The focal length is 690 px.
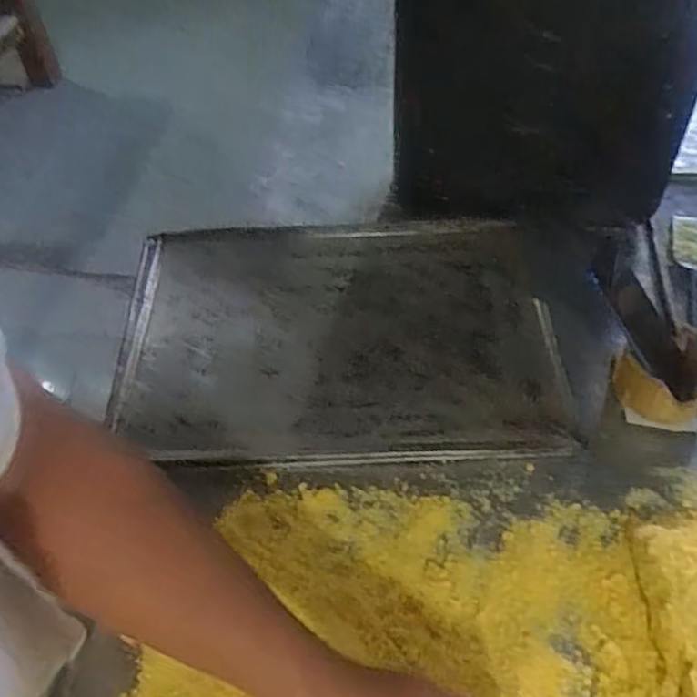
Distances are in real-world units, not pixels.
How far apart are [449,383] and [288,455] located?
0.183 m

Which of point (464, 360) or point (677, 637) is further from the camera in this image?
point (464, 360)

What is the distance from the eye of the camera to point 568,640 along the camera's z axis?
0.547 m

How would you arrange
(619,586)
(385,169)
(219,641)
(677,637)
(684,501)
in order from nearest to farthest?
1. (219,641)
2. (677,637)
3. (619,586)
4. (684,501)
5. (385,169)

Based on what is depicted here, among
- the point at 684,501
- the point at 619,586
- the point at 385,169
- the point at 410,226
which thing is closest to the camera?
the point at 619,586

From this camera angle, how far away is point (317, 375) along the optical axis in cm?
73.2

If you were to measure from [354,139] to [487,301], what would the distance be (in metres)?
0.393

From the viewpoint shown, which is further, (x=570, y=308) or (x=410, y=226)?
(x=410, y=226)

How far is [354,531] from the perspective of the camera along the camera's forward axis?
614mm

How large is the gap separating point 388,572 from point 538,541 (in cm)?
13.5

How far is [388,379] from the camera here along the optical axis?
0.722 meters

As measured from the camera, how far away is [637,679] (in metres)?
0.515

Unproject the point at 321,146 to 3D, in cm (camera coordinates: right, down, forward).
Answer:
(-4.1, -30.6, 105.2)

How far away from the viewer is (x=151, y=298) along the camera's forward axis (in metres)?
0.805

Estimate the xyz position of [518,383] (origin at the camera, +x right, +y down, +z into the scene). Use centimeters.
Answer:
(17.4, 3.6, 70.9)

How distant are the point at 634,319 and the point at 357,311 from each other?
30.4 centimetres

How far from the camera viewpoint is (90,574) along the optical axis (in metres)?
0.386

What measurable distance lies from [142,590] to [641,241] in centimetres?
71.8

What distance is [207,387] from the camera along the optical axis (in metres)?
0.715

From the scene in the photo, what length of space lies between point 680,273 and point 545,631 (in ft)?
1.529

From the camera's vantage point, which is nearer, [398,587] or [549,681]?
[549,681]

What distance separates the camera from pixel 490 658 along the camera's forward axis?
531 millimetres

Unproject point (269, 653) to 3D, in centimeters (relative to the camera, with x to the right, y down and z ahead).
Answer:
(-4.3, 16.8, 38.2)
